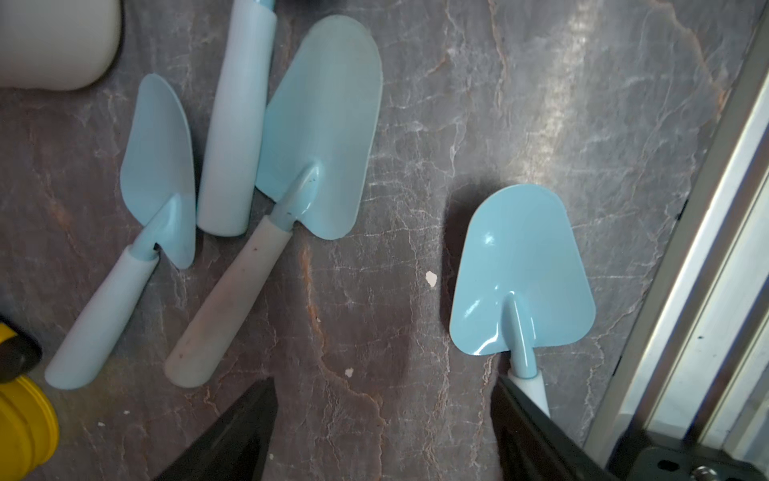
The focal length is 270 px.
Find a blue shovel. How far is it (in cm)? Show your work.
Position in the image: (524, 304)
Edge pixels: (492, 353), (563, 205)
Span in pixels = sqrt((563 - 492)**2 + (353 - 205)**2) = 164 px
True span ~ 8.4 cm
Distance from the camera = focal length * true span / span in pixels = 270 * 8.4 / 164 = 13.8 cm
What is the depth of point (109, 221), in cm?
17.4
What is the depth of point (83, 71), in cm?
14.5
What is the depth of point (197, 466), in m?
0.060
